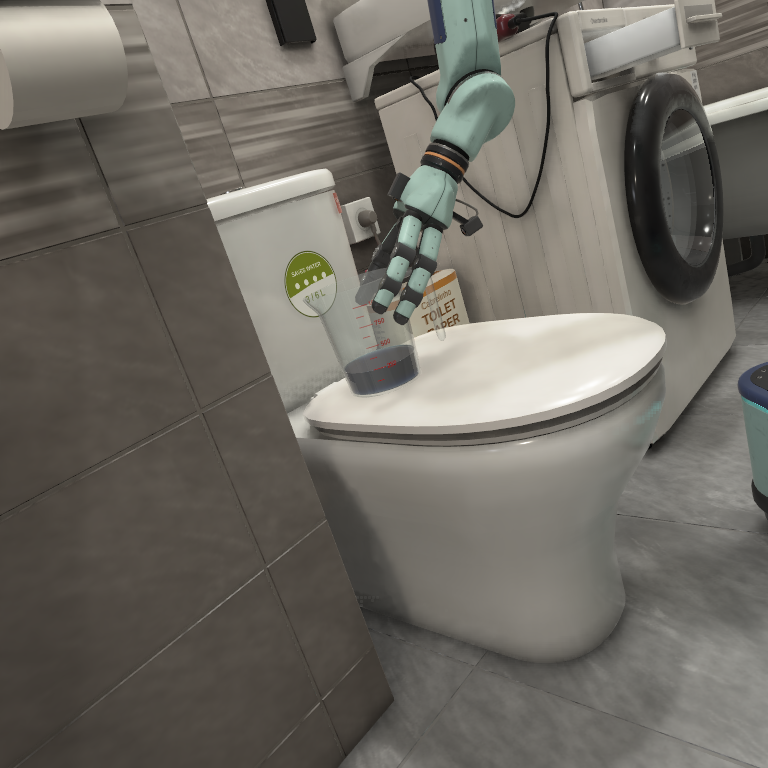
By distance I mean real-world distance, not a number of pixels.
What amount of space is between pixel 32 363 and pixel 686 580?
899mm

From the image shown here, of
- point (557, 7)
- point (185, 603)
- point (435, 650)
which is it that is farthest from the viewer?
point (557, 7)

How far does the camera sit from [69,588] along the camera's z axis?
1.945ft

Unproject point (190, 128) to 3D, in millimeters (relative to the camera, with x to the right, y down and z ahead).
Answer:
(-347, -459, 1157)

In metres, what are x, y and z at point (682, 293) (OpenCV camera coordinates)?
(0.601, -0.182, 1.299)

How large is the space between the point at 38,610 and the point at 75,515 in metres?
0.09

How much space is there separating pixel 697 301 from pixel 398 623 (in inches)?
38.95

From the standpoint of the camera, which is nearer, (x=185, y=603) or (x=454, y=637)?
(x=185, y=603)

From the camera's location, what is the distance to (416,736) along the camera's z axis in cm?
83.3

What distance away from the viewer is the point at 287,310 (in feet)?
3.34

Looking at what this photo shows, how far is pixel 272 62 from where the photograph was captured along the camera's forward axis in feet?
4.22

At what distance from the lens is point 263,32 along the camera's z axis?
1.27 m

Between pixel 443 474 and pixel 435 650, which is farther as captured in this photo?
pixel 435 650

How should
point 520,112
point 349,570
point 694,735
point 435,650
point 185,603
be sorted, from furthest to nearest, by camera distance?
point 520,112, point 349,570, point 435,650, point 694,735, point 185,603

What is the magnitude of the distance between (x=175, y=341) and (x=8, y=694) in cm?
34.9

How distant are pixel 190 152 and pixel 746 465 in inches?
45.46

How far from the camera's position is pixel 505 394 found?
711 millimetres

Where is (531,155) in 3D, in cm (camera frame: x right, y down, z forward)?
(27.5, -42.6, 120.0)

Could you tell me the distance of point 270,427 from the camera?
756mm

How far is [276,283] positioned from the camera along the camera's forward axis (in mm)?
1000

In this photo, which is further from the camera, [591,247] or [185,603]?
[591,247]

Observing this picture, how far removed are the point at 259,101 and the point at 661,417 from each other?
1.02m

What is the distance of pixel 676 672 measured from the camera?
2.638ft
